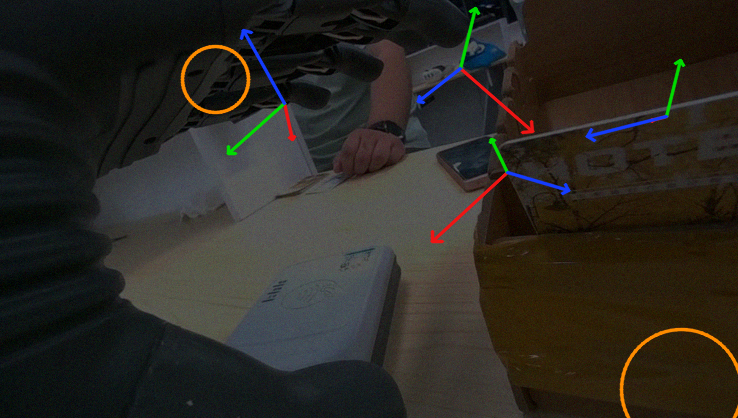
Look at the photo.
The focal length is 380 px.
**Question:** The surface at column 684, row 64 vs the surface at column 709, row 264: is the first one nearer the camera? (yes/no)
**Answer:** no

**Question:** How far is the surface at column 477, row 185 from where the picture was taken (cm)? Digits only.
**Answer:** 34.2

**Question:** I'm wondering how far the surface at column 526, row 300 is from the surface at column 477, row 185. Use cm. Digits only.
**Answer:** 24.6

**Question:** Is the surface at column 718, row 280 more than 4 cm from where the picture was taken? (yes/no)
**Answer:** yes

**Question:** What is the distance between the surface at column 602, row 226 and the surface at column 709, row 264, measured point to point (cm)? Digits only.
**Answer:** 2.2

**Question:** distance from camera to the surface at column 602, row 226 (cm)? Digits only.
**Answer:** 9.4

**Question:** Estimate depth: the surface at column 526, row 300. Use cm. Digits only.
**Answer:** 10.7

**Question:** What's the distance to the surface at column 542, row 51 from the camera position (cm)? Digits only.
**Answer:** 20.4

